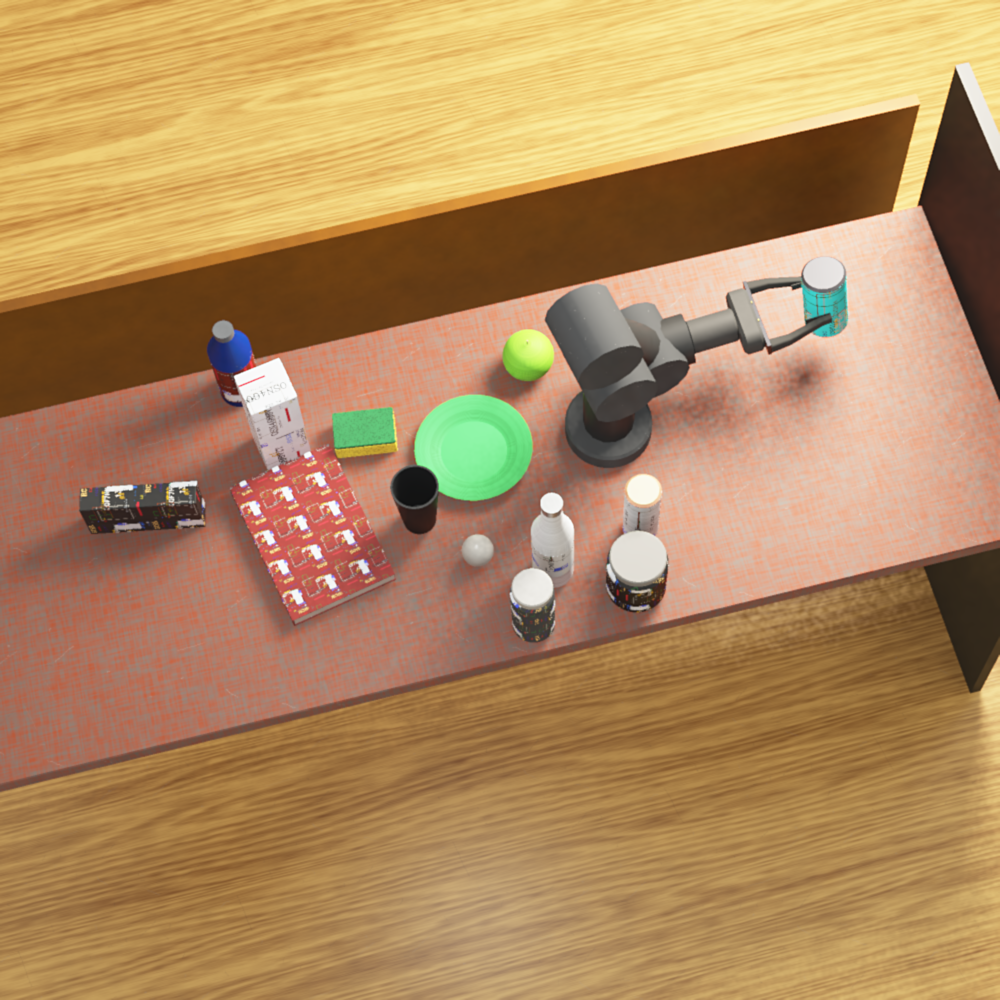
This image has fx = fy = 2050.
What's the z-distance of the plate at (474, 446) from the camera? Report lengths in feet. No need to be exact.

approximately 10 ft

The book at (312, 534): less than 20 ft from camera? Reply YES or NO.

YES

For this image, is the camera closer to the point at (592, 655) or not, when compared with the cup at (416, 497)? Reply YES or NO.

NO

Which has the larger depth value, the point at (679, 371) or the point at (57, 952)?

the point at (57, 952)

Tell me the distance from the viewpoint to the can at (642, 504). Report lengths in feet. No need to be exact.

approximately 10 ft

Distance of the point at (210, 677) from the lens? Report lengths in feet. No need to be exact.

approximately 10 ft

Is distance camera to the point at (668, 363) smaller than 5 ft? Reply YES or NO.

NO

